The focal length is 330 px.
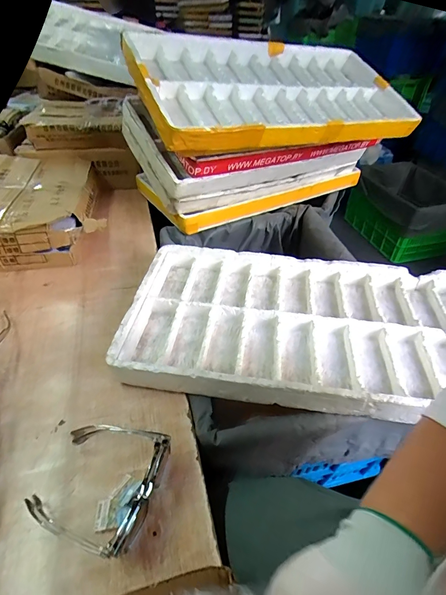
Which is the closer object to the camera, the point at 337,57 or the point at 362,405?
the point at 362,405

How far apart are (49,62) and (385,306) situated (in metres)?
1.350

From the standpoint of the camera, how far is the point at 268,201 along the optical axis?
103.0 centimetres

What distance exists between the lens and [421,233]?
2270 millimetres

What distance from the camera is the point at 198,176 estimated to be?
818mm

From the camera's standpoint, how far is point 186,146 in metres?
0.656

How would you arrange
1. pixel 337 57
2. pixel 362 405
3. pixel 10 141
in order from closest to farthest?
pixel 362 405 → pixel 337 57 → pixel 10 141

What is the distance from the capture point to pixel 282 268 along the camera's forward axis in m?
0.772

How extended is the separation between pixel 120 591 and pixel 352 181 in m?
1.276

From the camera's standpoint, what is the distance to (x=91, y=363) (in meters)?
0.607

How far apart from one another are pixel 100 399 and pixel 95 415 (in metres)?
0.028

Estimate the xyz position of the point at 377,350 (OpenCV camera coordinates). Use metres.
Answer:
(0.299, 0.102, 0.641)

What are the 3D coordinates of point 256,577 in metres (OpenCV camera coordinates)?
(0.038, 0.319, 0.376)

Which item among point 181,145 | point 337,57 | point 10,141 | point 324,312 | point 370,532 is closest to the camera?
point 370,532

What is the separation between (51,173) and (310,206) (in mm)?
774

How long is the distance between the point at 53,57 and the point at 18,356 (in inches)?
43.14

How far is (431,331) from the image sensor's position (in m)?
0.629

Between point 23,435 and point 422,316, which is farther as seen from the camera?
point 422,316

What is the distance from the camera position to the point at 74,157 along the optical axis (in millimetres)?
1055

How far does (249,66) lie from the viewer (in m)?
0.870

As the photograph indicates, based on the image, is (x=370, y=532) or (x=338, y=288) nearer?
(x=370, y=532)

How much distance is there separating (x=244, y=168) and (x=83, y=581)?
0.859 m

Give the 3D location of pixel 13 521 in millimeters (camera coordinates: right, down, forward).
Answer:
(-275, 294, 435)
